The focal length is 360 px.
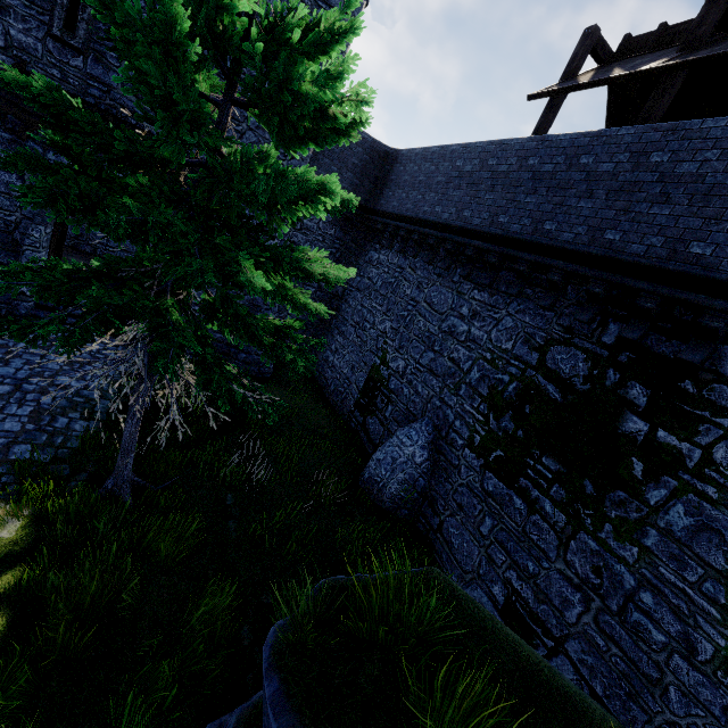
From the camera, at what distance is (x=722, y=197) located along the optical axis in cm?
582

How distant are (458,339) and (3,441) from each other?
407 inches

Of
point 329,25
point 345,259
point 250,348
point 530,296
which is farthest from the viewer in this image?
point 345,259

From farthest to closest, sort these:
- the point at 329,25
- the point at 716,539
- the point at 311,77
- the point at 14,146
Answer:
the point at 14,146 → the point at 716,539 → the point at 329,25 → the point at 311,77

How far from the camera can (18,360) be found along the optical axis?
8.94m

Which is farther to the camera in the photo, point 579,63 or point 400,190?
point 400,190

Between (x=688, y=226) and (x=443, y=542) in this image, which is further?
(x=443, y=542)

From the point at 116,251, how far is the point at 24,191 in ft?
59.2

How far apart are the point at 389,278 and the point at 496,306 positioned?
5.68m

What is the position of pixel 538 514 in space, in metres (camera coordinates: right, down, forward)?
(3.63, 3.13, 7.57)

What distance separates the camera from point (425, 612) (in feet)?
14.9

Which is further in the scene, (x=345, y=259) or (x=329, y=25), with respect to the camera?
(x=345, y=259)

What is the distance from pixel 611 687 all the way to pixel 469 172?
12320 millimetres

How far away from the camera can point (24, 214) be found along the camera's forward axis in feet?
33.3

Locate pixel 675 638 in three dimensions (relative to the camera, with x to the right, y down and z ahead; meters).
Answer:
(4.69, 4.14, 5.49)

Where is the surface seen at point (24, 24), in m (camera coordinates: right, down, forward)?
(-8.13, -8.13, 8.72)

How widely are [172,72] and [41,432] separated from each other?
730cm

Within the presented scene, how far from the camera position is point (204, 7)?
350cm

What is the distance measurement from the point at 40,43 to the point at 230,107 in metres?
8.80

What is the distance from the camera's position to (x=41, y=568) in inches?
199

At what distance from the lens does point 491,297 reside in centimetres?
991

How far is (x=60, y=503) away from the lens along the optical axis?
582 centimetres

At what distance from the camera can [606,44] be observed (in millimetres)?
9992
